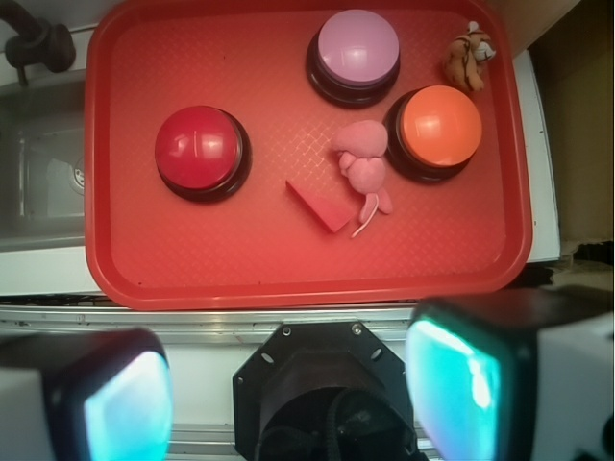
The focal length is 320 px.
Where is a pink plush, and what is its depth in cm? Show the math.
Pixel: (363, 165)
Endpoints: (355, 122), (376, 211)
Size in the image = √((376 − 355)² + (211 − 122)²) = 91 px
Real size ≈ 8.1 cm
Depth = focal length × real size / size in the image = 320 × 8.1 / 91 = 28.5 cm
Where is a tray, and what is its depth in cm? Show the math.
Pixel: (116, 259)
Endpoints: (85, 155), (523, 155)
Size in the image = 523 − 85 = 438 px
Real size ≈ 41.1 cm
Depth = focal length × real size / size in the image = 320 × 41.1 / 438 = 30.0 cm
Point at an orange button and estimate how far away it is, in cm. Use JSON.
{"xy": [440, 127], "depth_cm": 26.2}
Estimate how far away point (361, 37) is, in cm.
27.3
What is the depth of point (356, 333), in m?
0.269
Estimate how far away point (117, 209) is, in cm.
29.5
